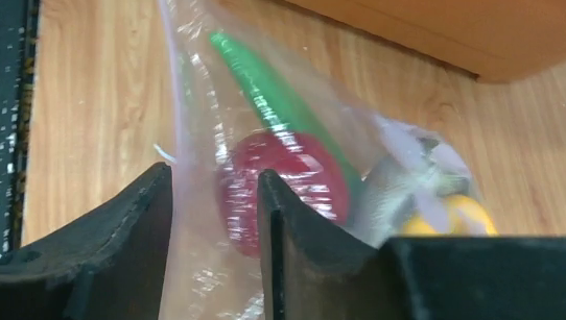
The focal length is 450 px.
Compute the norm of the vector from point 2,133 to point 65,256. Give it in centimetres. Leave out the unit.
31.5
How far does the camera sit from point 520,39? Give it in centimetres. Leave out the unit.
35.8
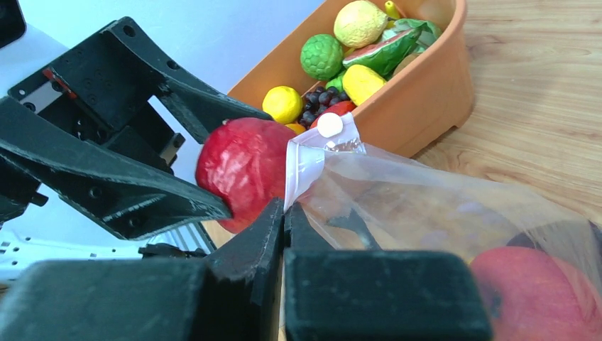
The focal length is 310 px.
Compute the norm of the vector from point 125,72 to point 532,167. Give it in centimetres. Leave out the unit.
42.5
How far does the camera sit from point 219,195? Give it in centimetres. Leave out the unit.
16.7
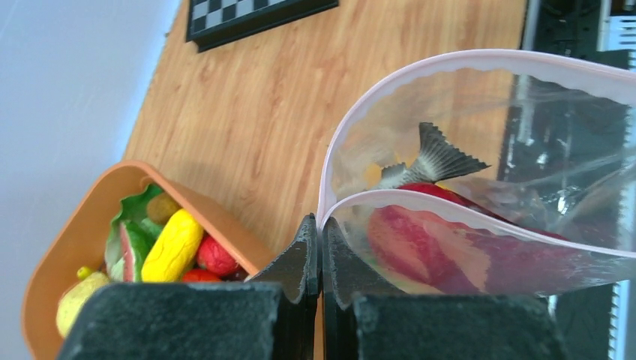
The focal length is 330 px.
Compute the norm of the vector from point 280,86 to point 196,60. Give it in centimetres. Leave out the unit.
23.3
How far does the camera sit from point 309,53? Give it in centimetres. Leave out the unit.
57.4
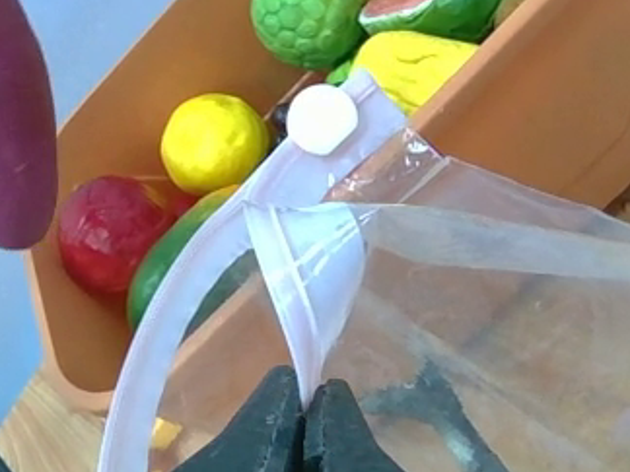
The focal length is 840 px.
Compute the norm of the vector from point 102,129 to point 280,406. Give it in centimetres. Leave out the unit.
49.1
How far does the camera sit from point 102,129? Give it in centimetres. Leave out the unit.
58.1
